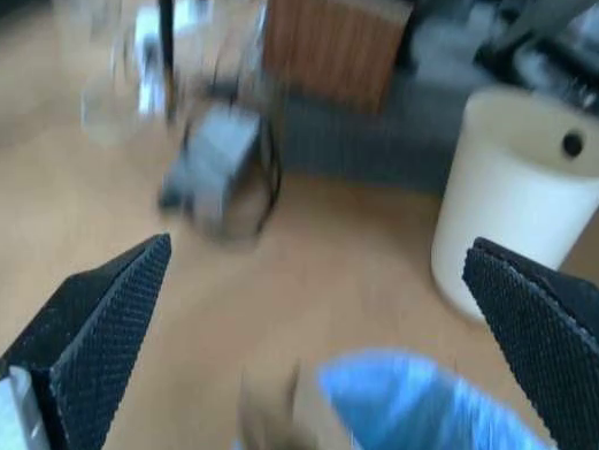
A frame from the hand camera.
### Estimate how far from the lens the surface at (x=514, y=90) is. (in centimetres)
104.5 centimetres

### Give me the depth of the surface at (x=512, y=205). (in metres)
0.539 metres

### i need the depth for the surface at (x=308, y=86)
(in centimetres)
84.8 centimetres

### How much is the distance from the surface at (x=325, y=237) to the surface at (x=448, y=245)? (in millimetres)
237 millimetres

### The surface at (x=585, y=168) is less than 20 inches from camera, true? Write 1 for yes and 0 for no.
0

